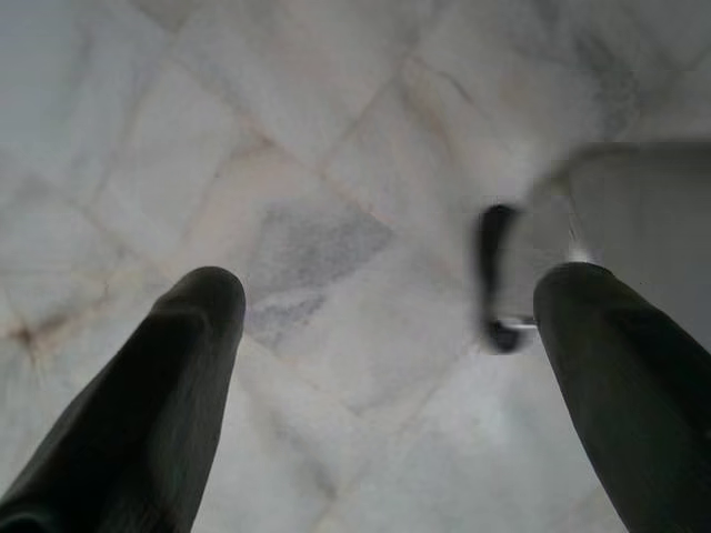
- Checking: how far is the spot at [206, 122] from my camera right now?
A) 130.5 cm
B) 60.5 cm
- B
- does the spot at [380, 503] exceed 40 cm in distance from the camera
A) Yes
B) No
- A
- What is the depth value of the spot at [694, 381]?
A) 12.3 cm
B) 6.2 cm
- B
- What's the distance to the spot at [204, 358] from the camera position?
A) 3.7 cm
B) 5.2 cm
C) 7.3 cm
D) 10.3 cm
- C
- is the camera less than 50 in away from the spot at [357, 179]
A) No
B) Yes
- B
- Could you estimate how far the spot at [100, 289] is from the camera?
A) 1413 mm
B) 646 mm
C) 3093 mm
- B
